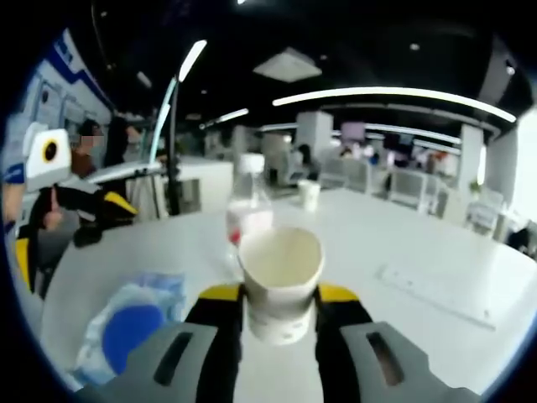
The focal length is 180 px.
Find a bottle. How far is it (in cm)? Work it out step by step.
Pixel: (248, 214)
Edges: (230, 200), (269, 200)
Size in the image = 269 − 230 = 39 px
Real size ≈ 4.8 cm
Depth = focal length × real size / size in the image = 180 × 4.8 / 39 = 22.2 cm
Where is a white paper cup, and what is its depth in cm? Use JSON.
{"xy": [308, 188], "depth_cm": 54.6}
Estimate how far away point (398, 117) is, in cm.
387.9
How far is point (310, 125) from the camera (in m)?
5.076
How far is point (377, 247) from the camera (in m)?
0.346
